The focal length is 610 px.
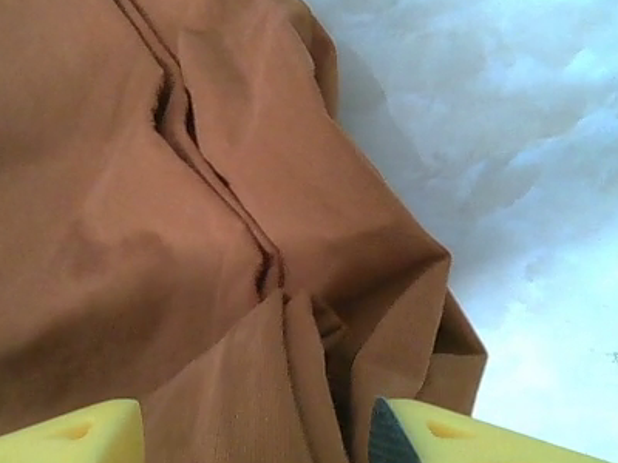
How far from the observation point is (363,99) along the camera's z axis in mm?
235

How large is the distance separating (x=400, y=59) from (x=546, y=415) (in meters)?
0.134

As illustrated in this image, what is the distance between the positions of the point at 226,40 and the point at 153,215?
0.256 ft

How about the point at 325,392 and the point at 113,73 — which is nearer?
the point at 325,392

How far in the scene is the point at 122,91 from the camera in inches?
10.53

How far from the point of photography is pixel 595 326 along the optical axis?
0.659 feet

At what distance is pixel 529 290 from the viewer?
0.685 ft

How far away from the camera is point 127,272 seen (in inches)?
9.98

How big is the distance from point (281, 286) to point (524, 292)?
0.273 feet

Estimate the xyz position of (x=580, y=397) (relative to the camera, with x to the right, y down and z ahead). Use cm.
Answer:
(8.5, 5.2, 20.1)

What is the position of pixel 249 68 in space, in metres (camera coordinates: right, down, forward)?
(-0.023, -0.063, 0.231)

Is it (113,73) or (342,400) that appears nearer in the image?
(342,400)

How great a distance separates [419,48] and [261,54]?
5.9 centimetres

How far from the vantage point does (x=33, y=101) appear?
0.283 m

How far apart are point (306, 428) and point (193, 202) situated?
0.105 meters

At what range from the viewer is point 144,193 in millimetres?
253

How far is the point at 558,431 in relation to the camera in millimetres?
203

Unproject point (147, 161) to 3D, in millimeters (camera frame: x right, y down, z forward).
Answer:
(-69, -30, 253)

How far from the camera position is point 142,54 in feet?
0.859
